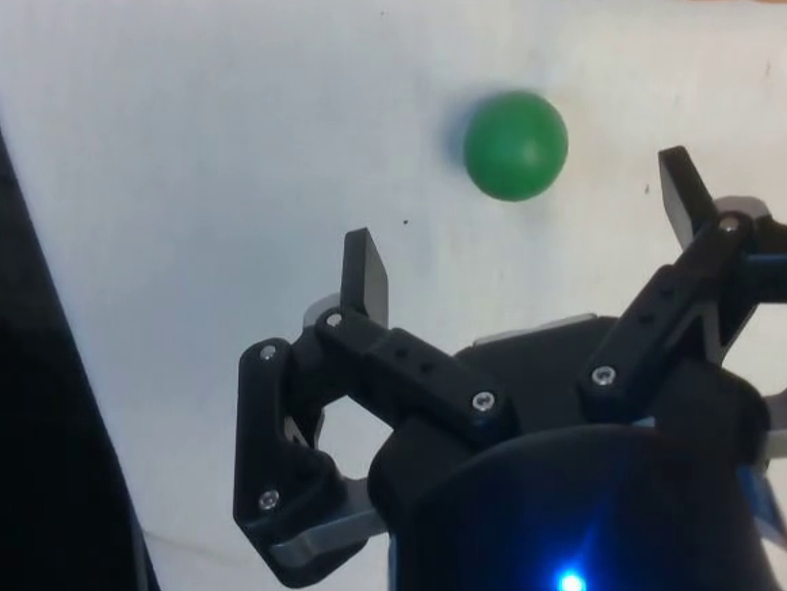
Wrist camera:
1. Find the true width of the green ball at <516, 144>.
4.2 centimeters
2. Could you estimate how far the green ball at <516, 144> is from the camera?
32.3 centimeters
